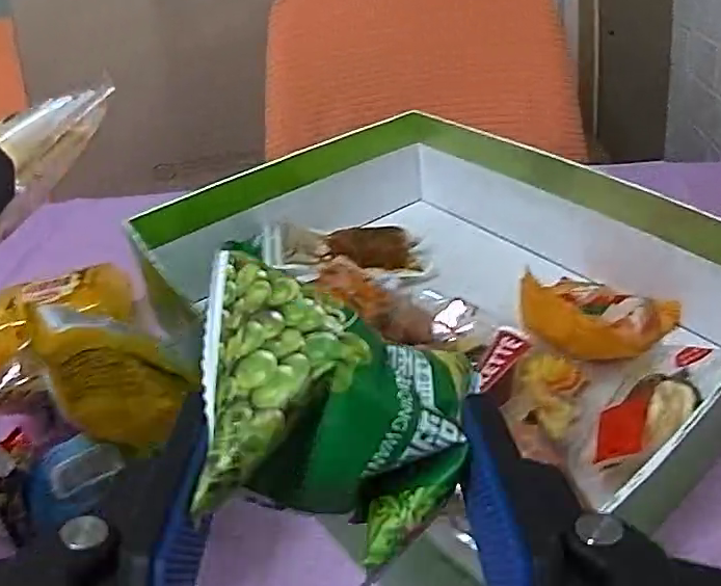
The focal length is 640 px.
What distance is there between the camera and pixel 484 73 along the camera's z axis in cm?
68.1

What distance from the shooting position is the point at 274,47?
69.7cm

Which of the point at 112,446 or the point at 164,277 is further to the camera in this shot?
the point at 164,277

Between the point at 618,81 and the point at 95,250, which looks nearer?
the point at 95,250

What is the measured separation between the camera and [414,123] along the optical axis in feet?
1.37

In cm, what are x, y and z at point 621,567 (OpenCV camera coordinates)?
(3.3, 3.5, 7.0)

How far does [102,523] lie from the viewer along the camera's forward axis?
7.6 cm

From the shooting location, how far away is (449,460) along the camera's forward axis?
108 mm

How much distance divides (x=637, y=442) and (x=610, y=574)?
149 mm

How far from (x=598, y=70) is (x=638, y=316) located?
89.0 centimetres

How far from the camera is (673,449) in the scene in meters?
0.17

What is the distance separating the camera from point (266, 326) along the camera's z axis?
0.11 metres

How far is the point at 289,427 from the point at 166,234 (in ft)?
0.88

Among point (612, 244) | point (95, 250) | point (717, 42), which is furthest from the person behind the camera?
point (717, 42)

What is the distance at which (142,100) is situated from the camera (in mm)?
817

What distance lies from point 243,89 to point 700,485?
74.6 cm

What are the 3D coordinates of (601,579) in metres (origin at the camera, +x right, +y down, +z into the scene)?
(0.030, 0.036, 0.070)

